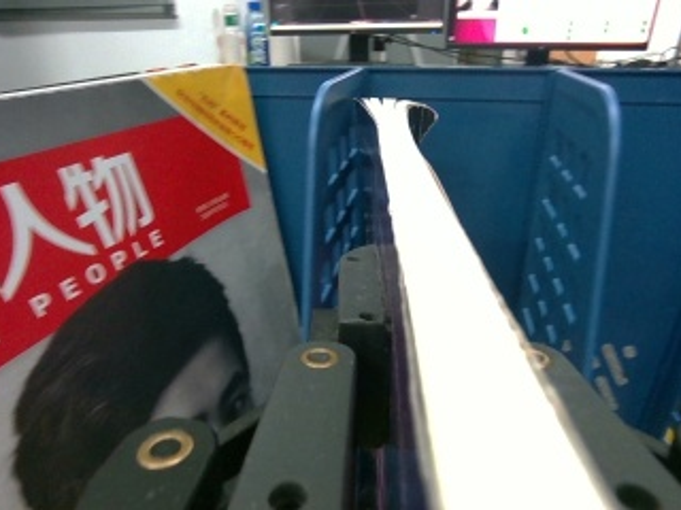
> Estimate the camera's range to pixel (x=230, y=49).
about 51.6 in
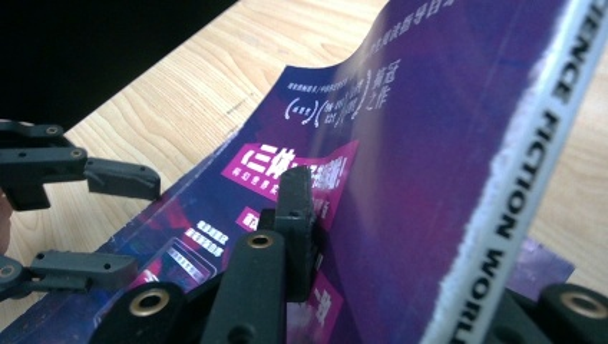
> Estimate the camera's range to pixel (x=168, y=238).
about 7.1 in
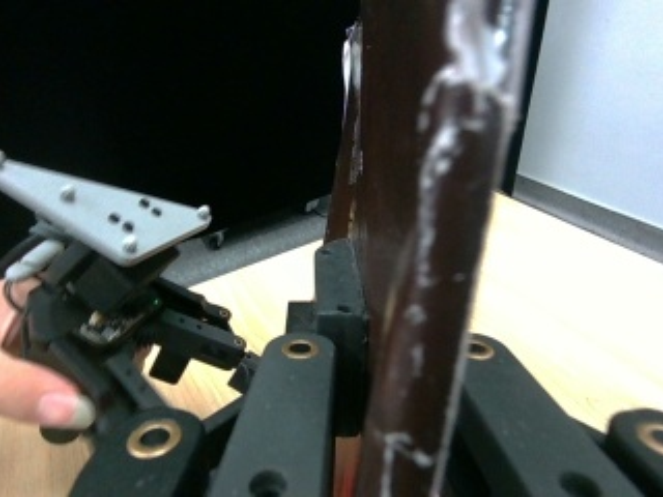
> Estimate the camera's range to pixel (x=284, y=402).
about 2.4 in
